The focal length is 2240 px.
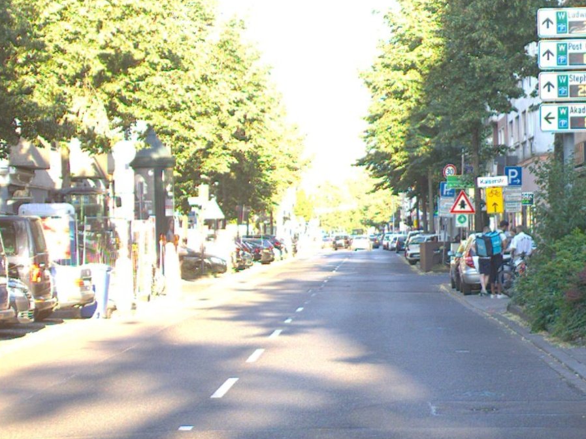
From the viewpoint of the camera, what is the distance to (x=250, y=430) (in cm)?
1757

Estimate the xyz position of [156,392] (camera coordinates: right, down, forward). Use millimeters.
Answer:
(-1345, 1693, 22100)

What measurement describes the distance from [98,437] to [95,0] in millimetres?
39463

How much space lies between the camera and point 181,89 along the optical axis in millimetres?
57558

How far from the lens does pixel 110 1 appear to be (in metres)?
56.1

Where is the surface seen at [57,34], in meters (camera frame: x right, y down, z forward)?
(-4.84, -3.79, 46.50)

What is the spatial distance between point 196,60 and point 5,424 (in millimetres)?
40381

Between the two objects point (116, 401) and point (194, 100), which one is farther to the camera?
point (194, 100)

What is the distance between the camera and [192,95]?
188ft

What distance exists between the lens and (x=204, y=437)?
17107 mm

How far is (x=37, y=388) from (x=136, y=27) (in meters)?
33.0

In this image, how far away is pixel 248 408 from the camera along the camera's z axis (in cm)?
1984

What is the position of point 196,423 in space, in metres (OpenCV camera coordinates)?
(-0.79, 1.65, 18.30)

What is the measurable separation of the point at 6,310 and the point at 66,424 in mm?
14488

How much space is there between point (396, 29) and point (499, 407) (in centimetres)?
4784

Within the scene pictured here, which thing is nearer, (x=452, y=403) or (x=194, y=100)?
(x=452, y=403)

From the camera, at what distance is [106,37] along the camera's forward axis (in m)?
56.3

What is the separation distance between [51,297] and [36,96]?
28.5 feet

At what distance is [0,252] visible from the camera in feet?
110

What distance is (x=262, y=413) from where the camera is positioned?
19087mm
